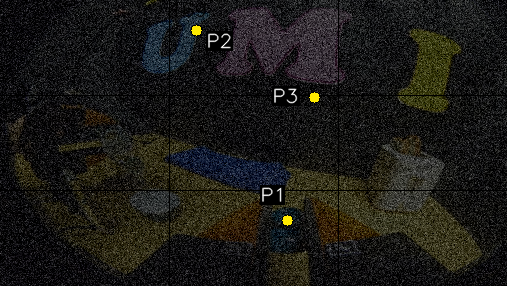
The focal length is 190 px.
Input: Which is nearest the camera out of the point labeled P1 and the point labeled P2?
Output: the point labeled P1
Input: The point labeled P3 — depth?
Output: 491 mm
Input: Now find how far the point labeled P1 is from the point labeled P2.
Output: 744 mm
